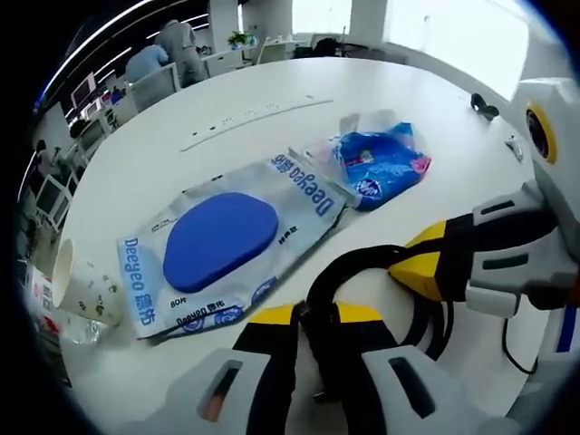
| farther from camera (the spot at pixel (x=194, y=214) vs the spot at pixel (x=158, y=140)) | the spot at pixel (x=158, y=140) |
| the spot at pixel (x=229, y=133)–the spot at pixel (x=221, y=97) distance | 22.6 centimetres |
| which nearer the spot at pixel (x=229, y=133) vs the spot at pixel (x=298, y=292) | the spot at pixel (x=298, y=292) |
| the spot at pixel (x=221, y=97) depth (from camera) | 36.2 centimetres |
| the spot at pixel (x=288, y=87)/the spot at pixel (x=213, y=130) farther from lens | the spot at pixel (x=288, y=87) |
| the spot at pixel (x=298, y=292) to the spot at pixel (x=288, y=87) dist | 44.4 centimetres |
